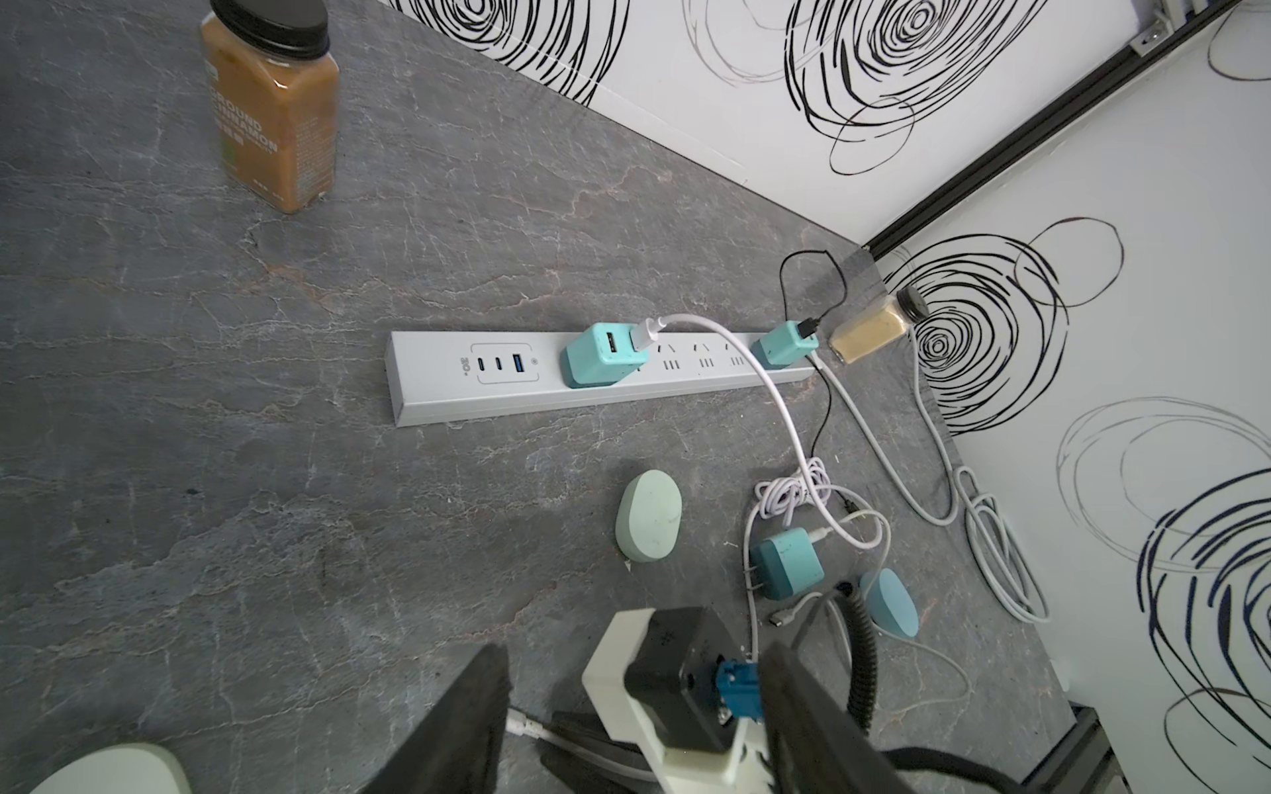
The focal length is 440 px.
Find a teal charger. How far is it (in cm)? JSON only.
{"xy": [602, 356], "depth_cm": 26.5}
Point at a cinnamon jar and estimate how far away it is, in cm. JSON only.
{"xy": [271, 64], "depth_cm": 20.7}
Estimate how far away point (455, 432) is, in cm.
27.6
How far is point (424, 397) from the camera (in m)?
0.242
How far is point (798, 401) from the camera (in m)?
0.497
